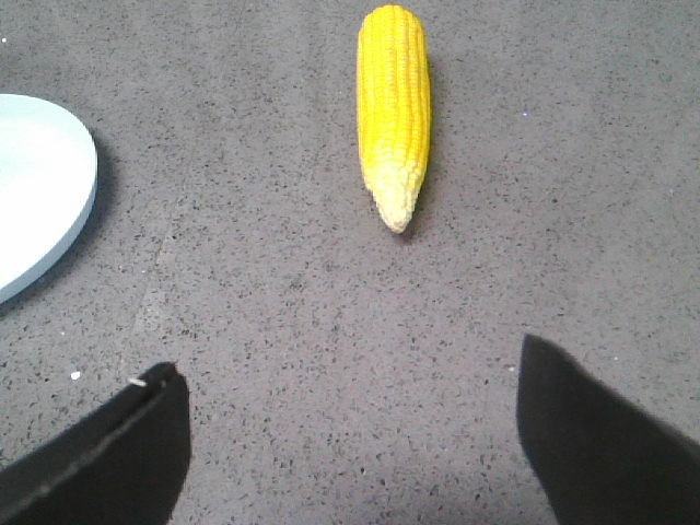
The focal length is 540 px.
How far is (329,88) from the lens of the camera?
0.407 meters

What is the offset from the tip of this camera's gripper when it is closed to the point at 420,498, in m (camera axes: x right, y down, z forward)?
(0.029, 0.077, 0.121)

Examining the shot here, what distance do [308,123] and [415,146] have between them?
0.336ft

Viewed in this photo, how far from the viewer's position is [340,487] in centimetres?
24.1

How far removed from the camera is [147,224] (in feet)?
1.087

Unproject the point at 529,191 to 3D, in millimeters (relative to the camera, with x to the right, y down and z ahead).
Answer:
(116, -36, 340)

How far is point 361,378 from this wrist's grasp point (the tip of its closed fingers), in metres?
0.158

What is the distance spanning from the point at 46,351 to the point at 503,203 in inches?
10.70

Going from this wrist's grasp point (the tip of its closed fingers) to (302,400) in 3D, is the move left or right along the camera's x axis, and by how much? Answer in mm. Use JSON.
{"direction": "left", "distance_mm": 25}

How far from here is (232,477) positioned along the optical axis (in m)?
0.245

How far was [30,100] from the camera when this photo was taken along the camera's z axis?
372 mm

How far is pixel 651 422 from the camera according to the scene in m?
0.083

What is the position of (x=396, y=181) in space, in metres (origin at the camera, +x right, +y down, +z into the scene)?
(0.028, -0.039, 0.303)

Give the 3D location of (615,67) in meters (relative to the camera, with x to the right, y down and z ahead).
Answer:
(0.203, -0.138, 0.411)

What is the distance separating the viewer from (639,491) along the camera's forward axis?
0.073 meters

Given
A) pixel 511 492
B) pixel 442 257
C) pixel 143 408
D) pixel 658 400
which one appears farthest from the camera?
pixel 442 257

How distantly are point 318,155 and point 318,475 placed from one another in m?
0.204

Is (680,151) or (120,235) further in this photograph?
(680,151)

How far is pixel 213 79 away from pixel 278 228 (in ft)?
0.516

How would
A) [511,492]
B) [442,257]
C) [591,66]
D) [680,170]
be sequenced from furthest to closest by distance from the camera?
1. [591,66]
2. [680,170]
3. [442,257]
4. [511,492]

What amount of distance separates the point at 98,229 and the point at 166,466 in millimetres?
261

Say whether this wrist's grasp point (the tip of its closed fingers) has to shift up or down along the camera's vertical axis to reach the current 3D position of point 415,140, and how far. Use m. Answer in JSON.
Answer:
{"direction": "up", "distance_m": 0.096}

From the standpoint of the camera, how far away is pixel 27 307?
11.76 inches

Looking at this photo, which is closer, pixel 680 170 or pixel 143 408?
pixel 143 408

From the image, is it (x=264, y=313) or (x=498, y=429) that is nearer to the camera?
(x=498, y=429)

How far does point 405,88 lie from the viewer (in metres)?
0.333

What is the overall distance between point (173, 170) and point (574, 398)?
1.042ft
